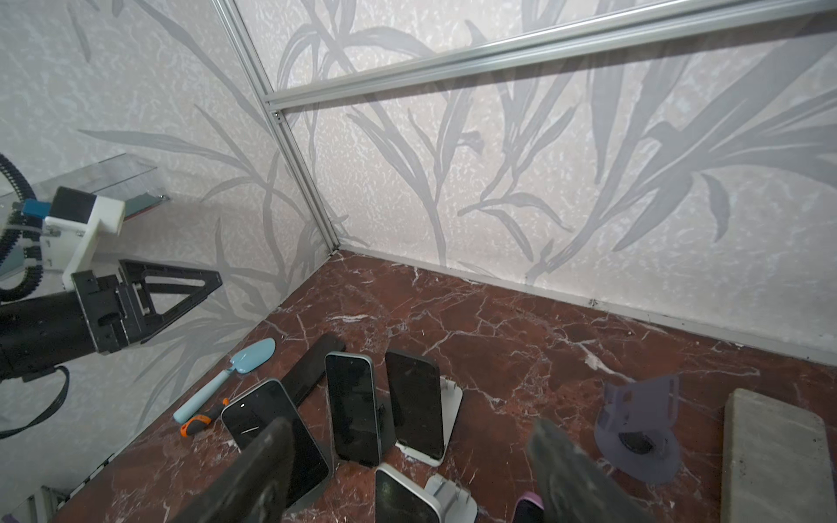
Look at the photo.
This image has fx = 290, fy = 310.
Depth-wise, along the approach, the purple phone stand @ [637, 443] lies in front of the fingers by 0.17 m.
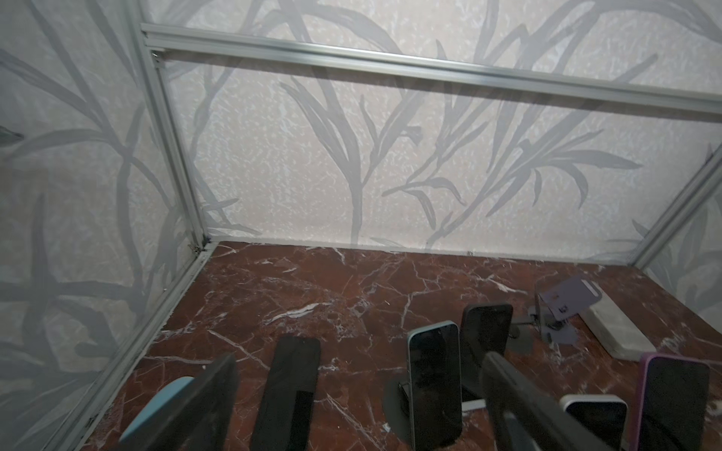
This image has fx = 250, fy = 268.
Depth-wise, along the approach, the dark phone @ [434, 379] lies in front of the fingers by 0.13 m.
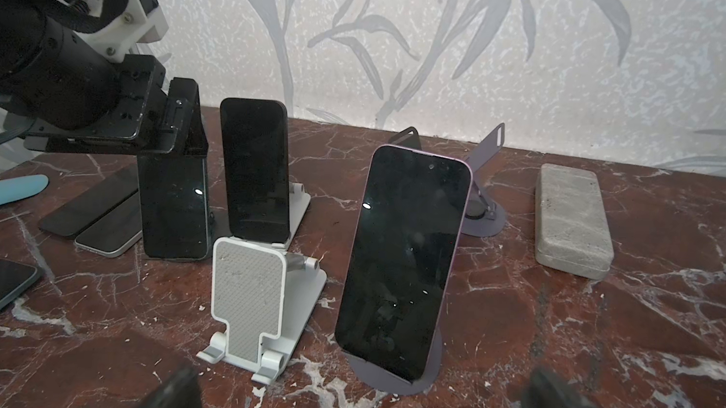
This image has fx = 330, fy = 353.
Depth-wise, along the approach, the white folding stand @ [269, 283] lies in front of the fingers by 0.13 m.
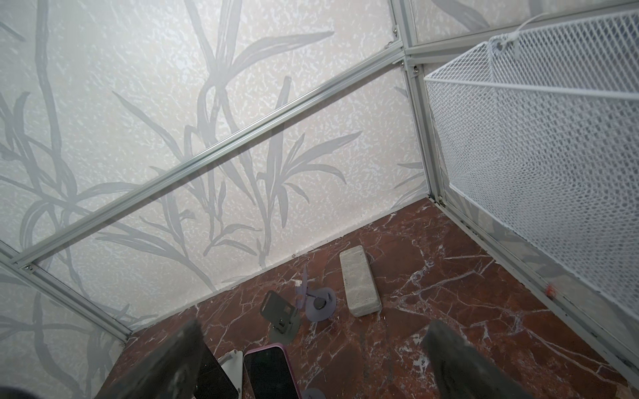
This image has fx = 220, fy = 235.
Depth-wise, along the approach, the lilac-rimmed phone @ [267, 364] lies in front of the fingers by 0.14 m.
